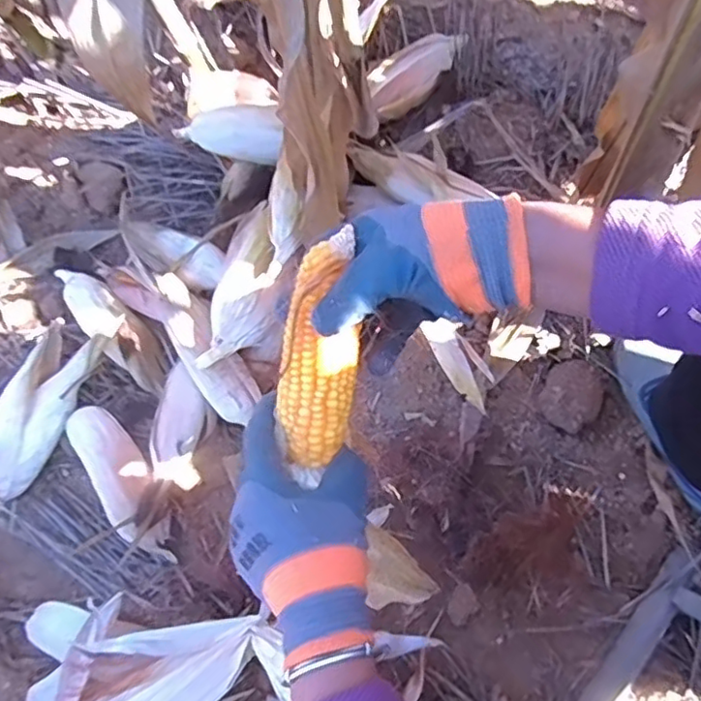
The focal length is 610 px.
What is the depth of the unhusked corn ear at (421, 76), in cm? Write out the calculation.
Opposite edges: (370, 101), (467, 36)
Physical span ≈ 16.1 cm
Apparent span = √((467 - 370)² + (101 - 36)²) = 117 px
Depth = focal length · physical span / apparent span = 610 · 16.1 / 117 = 83.9 cm
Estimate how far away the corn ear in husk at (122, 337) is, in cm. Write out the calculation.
Opposite edges: (55, 270), (165, 380)
Physical span ≈ 20.9 cm
Apparent span = √((165 - 55)² + (380 - 270)²) = 156 px
Depth = focal length · physical span / apparent span = 610 · 20.9 / 156 = 81.7 cm
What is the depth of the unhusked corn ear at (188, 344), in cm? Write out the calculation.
Opposite edges: (113, 267), (246, 423)
Physical span ≈ 26.7 cm
Apparent span = √((246 - 113)² + (423 - 267)²) = 205 px
Depth = focal length · physical span / apparent span = 610 · 26.7 / 205 = 79.4 cm
